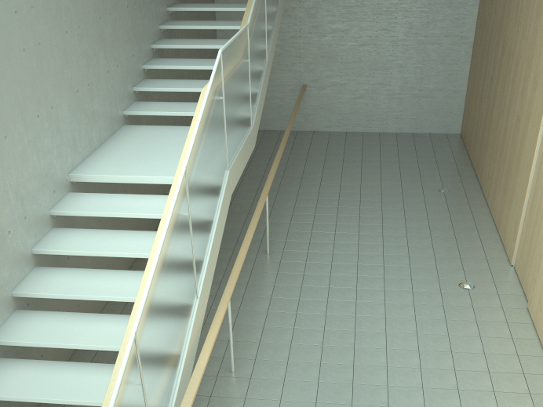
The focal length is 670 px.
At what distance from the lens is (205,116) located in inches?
219

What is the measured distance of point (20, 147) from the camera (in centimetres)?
581

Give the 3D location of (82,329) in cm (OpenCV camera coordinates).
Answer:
(-148, 97, 519)

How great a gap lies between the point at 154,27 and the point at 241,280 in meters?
3.70

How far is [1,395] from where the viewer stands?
15.2ft

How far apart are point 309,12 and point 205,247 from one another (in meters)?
8.76

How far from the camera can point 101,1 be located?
7.80m

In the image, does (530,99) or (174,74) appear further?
(174,74)

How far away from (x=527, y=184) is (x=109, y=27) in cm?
496

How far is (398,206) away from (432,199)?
63 cm

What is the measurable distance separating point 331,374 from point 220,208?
72.7 inches

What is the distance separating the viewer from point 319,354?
6.50m

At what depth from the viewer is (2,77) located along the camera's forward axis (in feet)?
18.4

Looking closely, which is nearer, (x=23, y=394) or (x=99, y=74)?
(x=23, y=394)

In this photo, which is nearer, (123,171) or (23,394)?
(23,394)

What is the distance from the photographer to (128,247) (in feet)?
19.3

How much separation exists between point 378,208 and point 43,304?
18.3ft

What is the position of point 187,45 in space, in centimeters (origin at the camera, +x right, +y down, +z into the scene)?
(-107, -194, 948)

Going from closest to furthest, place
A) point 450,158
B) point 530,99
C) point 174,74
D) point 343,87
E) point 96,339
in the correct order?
1. point 96,339
2. point 530,99
3. point 174,74
4. point 450,158
5. point 343,87

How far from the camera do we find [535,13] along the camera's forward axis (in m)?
8.60

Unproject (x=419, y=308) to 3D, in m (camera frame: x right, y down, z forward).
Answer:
(1.64, 1.13, 7.34)

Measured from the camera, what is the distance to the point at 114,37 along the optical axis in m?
8.17

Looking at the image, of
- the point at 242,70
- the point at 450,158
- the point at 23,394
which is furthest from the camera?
the point at 450,158
